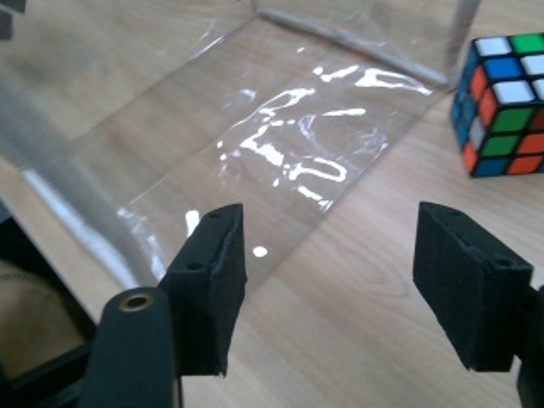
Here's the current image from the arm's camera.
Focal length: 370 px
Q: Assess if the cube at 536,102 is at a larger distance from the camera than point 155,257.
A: nope
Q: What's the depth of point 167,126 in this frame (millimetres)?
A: I'd say 287 millimetres.
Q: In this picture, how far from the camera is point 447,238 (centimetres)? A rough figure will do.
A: I'd estimate 8 centimetres.
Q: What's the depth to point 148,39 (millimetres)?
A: Point 148,39 sits about 359 millimetres away.
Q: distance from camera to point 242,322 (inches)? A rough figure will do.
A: The camera is 8 inches from point 242,322.
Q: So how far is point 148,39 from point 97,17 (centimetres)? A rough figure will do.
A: Just about 8 centimetres.
